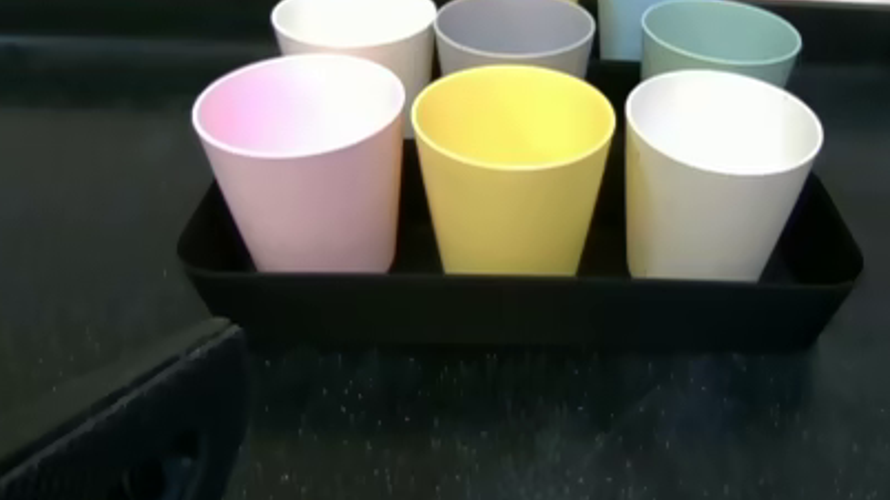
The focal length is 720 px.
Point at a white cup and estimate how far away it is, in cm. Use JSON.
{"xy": [720, 173], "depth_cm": 23.6}
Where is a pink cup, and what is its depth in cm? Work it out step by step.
Location: (304, 158)
Edges: (208, 161), (400, 165)
Size in pixels = √((400 - 208)² + (165 - 161)²) = 192 px
Physical size ≈ 6.7 cm
Depth = focal length × physical size / size in pixels = 720 × 6.7 / 192 = 25.1 cm
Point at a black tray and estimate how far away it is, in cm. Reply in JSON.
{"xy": [523, 308], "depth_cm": 26.5}
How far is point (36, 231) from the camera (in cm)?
33.1
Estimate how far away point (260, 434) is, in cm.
24.4
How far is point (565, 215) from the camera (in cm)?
25.4
